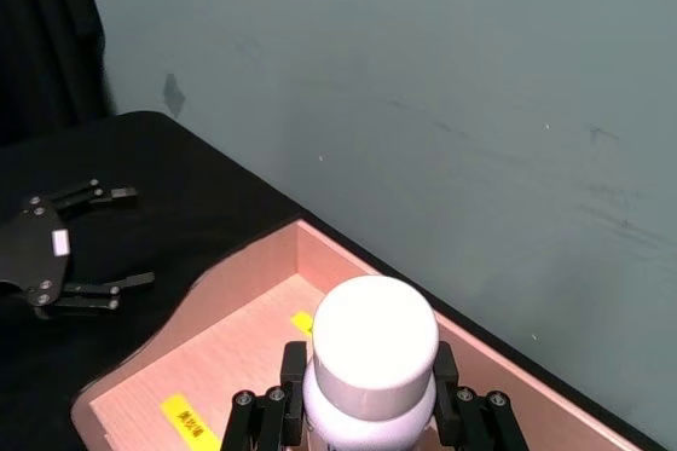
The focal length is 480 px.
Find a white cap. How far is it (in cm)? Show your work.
Position in the image: (376, 336)
Endpoints: (375, 276), (375, 420)
Size in pixels = 420 − 276 = 144 px
True size ≈ 3.9 cm
Depth = focal length × true size ÷ size in pixels = 480 × 3.9 ÷ 144 = 13.0 cm
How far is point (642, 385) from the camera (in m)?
0.379
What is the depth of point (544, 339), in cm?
42.9
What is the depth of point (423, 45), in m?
0.394
